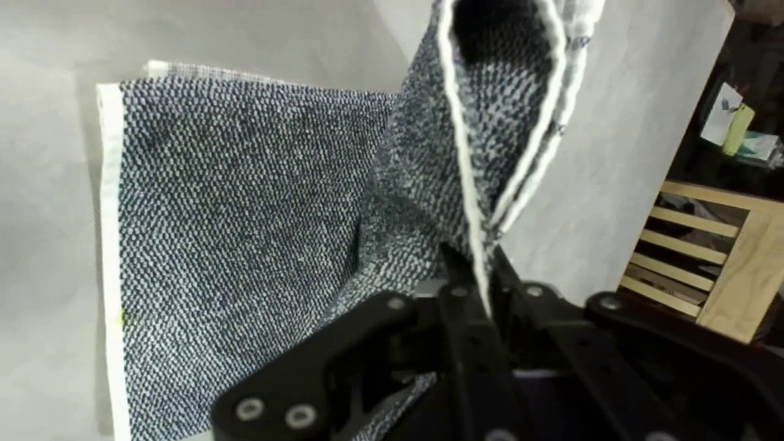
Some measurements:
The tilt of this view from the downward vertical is 45°.
